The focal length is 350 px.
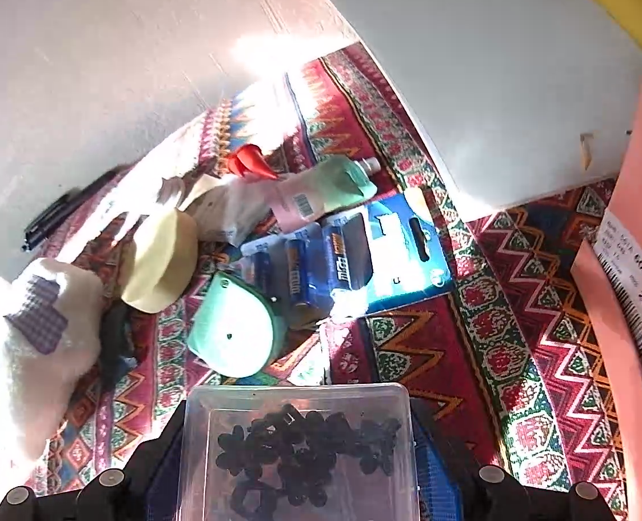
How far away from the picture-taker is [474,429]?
14.2 cm

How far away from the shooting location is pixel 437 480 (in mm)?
72

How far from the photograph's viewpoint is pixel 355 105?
1.073 ft

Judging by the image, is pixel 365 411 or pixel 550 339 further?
pixel 550 339

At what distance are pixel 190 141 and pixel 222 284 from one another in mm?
313

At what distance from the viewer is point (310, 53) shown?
529 millimetres

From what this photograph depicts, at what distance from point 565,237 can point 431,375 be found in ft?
0.401

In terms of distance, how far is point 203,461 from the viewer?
0.085 metres

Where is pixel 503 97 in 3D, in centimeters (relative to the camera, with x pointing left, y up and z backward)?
(-13.6, 12.7, -21.8)

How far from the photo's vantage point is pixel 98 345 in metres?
0.257

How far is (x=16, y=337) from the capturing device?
217mm

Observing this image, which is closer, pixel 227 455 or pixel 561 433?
pixel 227 455

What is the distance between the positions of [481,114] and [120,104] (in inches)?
22.51

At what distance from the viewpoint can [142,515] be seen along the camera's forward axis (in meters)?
0.055

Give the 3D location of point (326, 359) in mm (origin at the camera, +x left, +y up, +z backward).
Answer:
(-3, -55, -193)

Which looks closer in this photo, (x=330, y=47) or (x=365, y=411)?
(x=365, y=411)

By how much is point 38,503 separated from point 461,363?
7.18 inches

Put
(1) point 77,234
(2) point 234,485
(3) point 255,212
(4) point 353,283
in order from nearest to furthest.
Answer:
(2) point 234,485, (4) point 353,283, (3) point 255,212, (1) point 77,234

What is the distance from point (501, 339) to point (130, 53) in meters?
0.626

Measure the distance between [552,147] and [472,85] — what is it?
74 millimetres

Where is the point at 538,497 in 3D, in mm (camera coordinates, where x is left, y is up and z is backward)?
(-56, -56, -60)

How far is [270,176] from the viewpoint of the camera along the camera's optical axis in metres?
0.293

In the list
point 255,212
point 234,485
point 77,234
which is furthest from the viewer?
point 77,234
